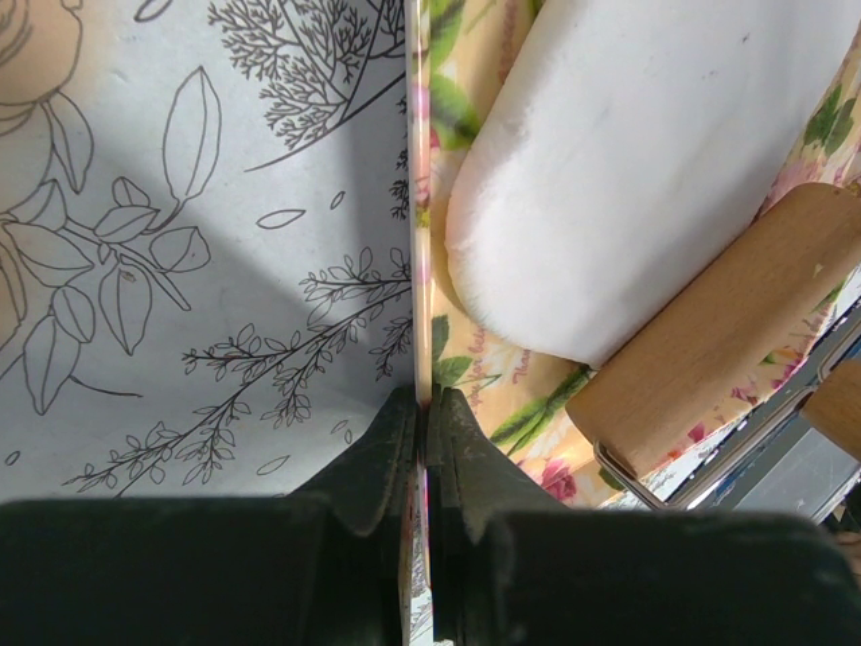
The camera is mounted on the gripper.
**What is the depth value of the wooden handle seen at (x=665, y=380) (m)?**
0.171

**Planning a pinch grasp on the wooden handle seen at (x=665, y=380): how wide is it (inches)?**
1.2

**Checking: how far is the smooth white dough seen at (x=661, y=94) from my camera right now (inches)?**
4.8

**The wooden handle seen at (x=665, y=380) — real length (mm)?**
101

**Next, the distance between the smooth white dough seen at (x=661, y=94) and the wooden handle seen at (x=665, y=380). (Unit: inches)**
3.3

